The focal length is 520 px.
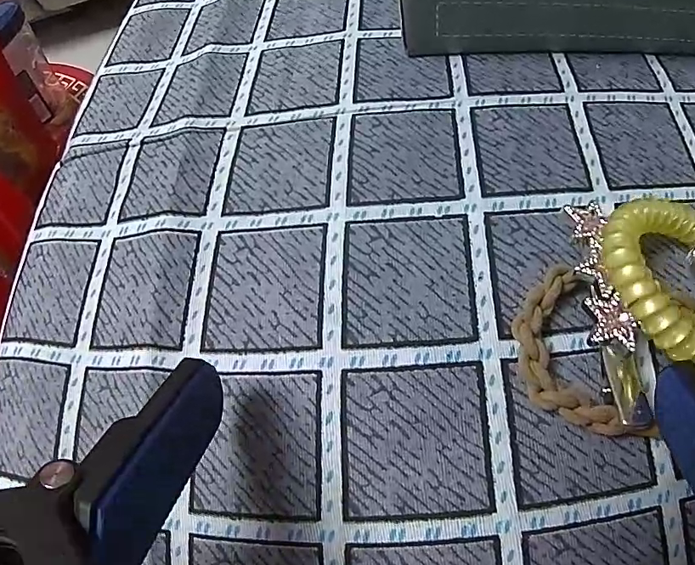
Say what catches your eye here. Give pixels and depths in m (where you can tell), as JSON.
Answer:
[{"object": "star hair clip", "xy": [607, 304], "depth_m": 0.115}, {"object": "yellow spiral hair tie", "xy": [687, 287]}, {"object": "green tray", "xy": [670, 28], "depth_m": 0.150}, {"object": "brown braided band", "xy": [539, 355]}]

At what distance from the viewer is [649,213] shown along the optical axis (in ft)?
0.399

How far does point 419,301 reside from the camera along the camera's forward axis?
0.134 metres

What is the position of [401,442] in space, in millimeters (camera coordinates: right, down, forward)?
(12, 38, 119)

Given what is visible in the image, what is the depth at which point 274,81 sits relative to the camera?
0.594 feet

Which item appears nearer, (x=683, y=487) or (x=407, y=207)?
(x=683, y=487)

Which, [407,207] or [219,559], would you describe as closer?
[219,559]

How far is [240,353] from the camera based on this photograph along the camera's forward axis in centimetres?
13.5

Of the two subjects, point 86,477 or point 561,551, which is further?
point 561,551

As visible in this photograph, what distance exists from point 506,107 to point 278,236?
85mm

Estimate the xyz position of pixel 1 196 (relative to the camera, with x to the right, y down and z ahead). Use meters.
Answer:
(-0.238, -0.047, 0.297)

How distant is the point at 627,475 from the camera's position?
105 millimetres

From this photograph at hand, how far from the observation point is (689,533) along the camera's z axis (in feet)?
0.309

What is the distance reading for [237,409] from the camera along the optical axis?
12.8 cm

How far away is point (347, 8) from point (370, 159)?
0.280 feet

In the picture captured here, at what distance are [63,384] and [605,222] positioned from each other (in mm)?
162

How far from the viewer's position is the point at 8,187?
31.8cm

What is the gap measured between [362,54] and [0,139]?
382 millimetres
